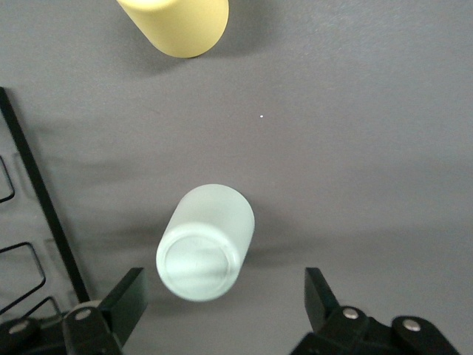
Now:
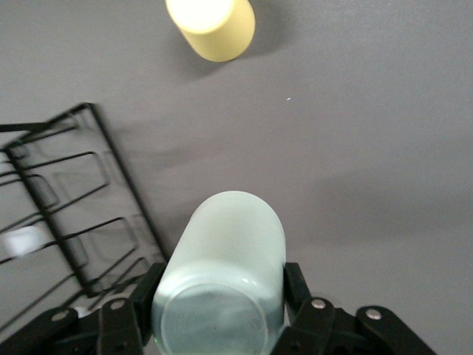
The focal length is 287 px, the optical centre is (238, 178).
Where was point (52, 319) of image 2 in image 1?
on the gripper
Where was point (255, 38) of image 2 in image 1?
[226, 33]
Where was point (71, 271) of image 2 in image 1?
out of view
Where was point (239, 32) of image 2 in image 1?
[205, 20]
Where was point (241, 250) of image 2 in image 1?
moved
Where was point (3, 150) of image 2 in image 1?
out of view
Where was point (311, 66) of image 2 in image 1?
[294, 79]
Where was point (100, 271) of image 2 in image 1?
out of view
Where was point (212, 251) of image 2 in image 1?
moved
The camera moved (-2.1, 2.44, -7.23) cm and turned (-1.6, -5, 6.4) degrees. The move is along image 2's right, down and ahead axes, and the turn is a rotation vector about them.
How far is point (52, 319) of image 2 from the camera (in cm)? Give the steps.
Match in image 1: it moves with the camera, so can't triangulate
Estimated depth ≈ 10.2 cm
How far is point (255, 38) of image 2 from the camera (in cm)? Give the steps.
Match in image 1: (226, 33)
Lens distortion: small
Without the rotation = (226, 33) rotated by (1.6, 5, -6.4) degrees = (234, 24)
Parallax in x = 234 - 255 = -21 px
Pixels from centre = 234 - 238 = -4 px
Depth = (focal length * move right - pixels from centre * move ahead) / parallax = (287 * (-2.1) - (-4) * (-7.23)) / (-21) = (-602.7 - 28.92) / (-21) = -631.62 / (-21) = 30.1 cm
